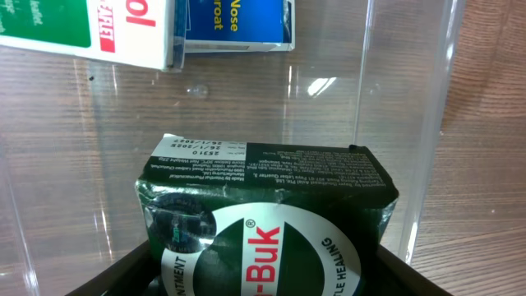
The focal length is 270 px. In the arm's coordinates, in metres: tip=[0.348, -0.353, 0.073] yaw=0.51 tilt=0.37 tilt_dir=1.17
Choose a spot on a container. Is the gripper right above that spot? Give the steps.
Container: at (351, 90)
Where the gripper would land: (261, 243)
Offset right in the picture ~ 0.087 m
Offset up in the picture ~ 0.052 m
Picture right, in the arm's axes = (cos(yaw), sin(yaw)) = (cos(0.51), sin(0.51)) = (0.873, 0.488)
Picture up, in the arm's axes = (-sin(yaw), cos(yaw)) = (-0.488, 0.873)
Move = offset right * picture right + offset up * picture up = 0.087 * (0.873, 0.488) + 0.052 * (-0.488, 0.873) = (0.051, 0.088) m
Goal = tip + move = (0.348, -0.353) + (0.051, 0.088) = (0.399, -0.265) m
Length of the move = sqrt(0.051**2 + 0.088**2) = 0.102 m
Lined up (within 0.02 m)? 0.102 >= 0.02, so no
